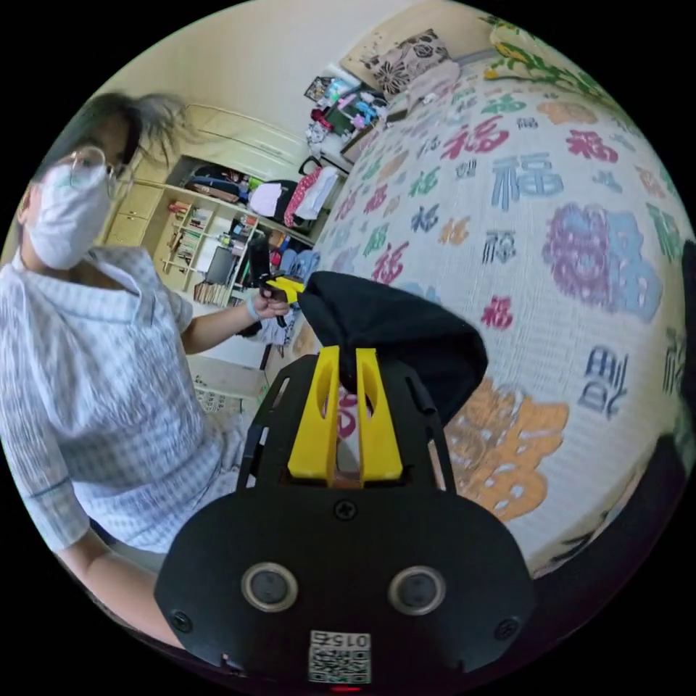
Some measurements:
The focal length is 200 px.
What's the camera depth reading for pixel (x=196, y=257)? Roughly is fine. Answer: approx. 2.2 meters
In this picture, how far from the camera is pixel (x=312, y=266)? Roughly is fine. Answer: approx. 0.9 meters
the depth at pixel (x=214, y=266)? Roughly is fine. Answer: approx. 2.2 meters
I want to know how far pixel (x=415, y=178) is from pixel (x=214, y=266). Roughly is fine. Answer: approx. 2.8 meters
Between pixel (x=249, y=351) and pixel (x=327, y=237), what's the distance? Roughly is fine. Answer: approx. 2.8 meters
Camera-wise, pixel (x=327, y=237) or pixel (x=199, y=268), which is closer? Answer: pixel (x=327, y=237)
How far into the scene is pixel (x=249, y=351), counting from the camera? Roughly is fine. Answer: approx. 3.2 meters
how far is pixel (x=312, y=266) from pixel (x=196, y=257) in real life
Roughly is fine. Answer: approx. 2.6 meters
